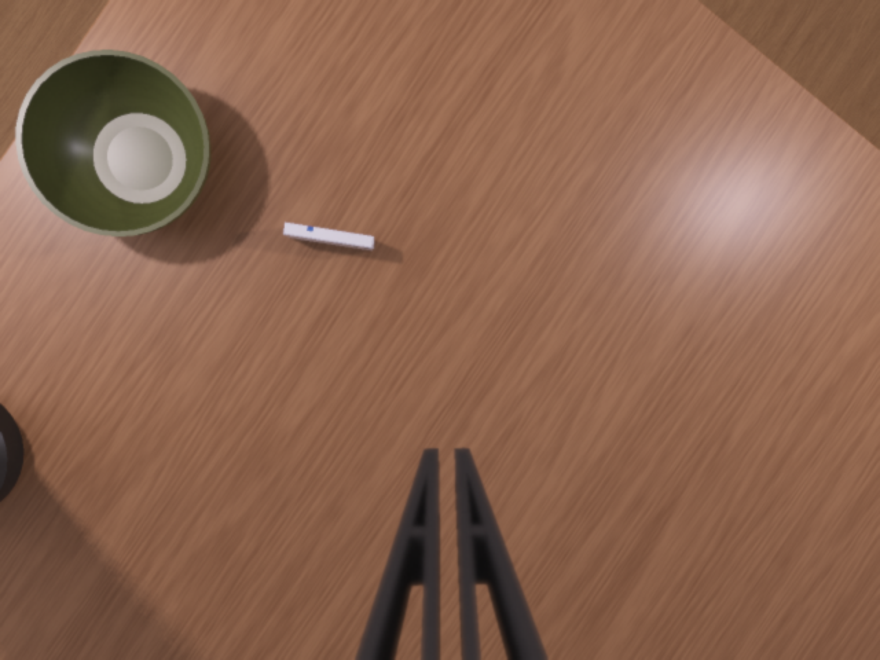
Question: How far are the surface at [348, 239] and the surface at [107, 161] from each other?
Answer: 16.0 centimeters

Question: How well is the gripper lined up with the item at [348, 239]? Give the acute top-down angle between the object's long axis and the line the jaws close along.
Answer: 10°

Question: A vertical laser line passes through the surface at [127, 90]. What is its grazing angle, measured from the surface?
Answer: 39°

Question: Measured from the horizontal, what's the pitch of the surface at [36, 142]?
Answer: 74°

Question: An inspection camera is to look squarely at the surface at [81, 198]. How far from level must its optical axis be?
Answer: 35°

